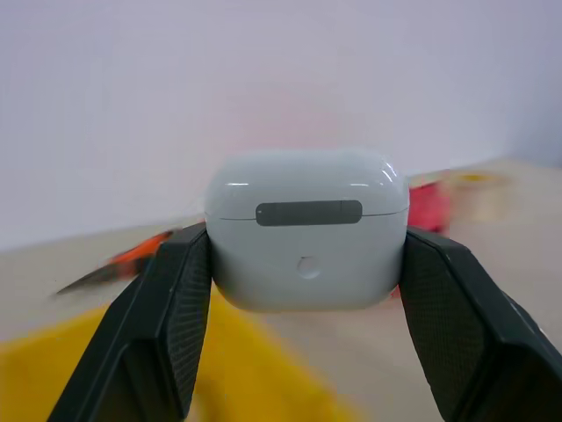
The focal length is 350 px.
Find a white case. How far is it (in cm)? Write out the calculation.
Pixel: (306, 229)
Endpoints: (207, 231), (406, 228)
Size in pixels = sqrt((406 - 207)**2 + (231 - 228)**2) = 199 px
Real size ~ 5.0 cm
Distance from the camera = focal length * real size / size in pixels = 350 * 5.0 / 199 = 8.8 cm
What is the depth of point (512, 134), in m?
0.828
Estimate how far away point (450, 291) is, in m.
0.067
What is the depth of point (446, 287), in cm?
7.0
